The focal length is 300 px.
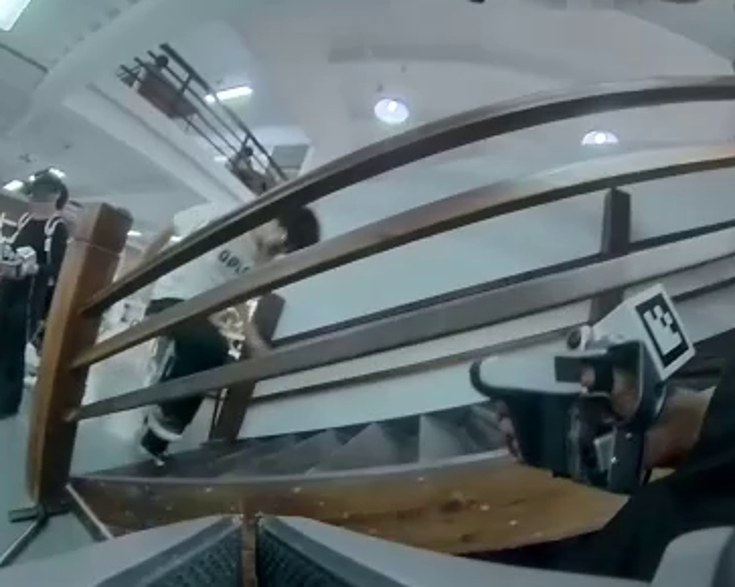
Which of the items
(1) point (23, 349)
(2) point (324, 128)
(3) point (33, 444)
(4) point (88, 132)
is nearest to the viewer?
(3) point (33, 444)

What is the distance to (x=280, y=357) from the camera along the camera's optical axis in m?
0.60

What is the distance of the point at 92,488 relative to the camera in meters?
0.69

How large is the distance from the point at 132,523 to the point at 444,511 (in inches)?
39.63

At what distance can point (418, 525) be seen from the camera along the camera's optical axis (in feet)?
1.79

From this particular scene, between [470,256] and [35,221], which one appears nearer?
[35,221]

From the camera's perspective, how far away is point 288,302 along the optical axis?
88.15 inches

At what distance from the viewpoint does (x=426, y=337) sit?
0.56 m

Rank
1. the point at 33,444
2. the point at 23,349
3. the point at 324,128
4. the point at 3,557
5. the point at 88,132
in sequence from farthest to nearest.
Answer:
the point at 324,128 > the point at 88,132 > the point at 23,349 > the point at 33,444 > the point at 3,557

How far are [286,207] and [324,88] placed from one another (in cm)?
485.4

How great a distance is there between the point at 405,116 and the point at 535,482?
496.5cm

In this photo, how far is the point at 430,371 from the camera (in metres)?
1.92

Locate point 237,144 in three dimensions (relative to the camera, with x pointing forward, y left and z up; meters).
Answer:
(4.017, 1.655, 2.178)

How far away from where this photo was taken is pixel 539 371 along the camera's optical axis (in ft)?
0.77

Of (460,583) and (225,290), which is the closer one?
(460,583)

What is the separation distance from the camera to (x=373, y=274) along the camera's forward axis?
87.23 inches

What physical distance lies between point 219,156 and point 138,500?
421.1 cm

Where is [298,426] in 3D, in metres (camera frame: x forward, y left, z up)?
(1.916, 0.433, -0.895)

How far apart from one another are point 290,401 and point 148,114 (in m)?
2.91

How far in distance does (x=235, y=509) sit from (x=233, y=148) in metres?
4.33

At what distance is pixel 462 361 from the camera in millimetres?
1885

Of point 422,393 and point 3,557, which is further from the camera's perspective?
point 422,393

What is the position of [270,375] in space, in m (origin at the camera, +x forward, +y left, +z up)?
(0.598, 0.196, -0.168)
